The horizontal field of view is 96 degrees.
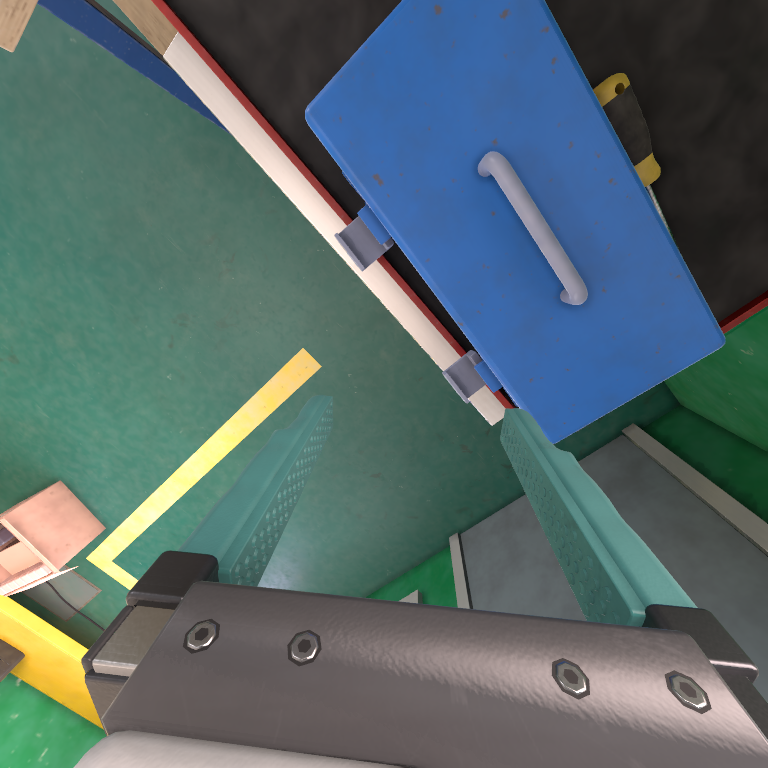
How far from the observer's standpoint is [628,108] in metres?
0.306

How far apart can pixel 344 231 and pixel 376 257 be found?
37mm

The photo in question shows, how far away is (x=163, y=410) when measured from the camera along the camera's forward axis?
160.4cm

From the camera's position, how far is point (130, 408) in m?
1.615

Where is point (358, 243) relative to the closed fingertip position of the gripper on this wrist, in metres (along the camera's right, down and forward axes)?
(-0.040, -0.149, 0.159)

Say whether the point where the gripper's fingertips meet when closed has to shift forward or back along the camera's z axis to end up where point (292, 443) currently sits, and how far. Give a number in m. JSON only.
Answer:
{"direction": "back", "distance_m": 0.045}

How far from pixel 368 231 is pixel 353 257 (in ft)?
0.097

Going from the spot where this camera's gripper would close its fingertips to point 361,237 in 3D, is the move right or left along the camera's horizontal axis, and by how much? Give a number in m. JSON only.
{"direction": "left", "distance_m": 0.037}

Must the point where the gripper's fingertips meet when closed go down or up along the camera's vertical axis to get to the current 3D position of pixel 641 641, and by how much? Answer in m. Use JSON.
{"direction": "down", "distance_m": 0.023}

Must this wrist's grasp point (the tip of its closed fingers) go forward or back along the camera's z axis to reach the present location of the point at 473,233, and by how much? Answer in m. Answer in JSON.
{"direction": "forward", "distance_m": 0.109}

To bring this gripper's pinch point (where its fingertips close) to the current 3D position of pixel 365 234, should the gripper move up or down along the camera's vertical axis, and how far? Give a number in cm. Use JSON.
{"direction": "up", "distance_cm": 15.7}

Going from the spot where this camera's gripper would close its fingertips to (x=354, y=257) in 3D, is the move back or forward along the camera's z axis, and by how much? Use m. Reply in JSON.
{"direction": "forward", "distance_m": 0.152}

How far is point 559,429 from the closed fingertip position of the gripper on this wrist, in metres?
0.222

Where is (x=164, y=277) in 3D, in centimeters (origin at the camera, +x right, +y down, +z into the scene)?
(-88.5, -43.0, 139.1)

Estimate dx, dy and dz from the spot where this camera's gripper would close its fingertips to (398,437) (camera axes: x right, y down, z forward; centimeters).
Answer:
(5.0, 22.5, 138.7)

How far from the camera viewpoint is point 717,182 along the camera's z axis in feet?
1.131

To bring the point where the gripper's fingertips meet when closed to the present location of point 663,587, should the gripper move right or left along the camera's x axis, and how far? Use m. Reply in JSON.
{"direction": "right", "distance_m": 0.043}

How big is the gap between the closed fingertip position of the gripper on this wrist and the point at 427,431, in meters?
1.390

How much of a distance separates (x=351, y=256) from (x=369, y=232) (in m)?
0.030

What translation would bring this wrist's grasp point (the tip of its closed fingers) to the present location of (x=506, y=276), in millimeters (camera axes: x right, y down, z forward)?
(85, -105, 118)
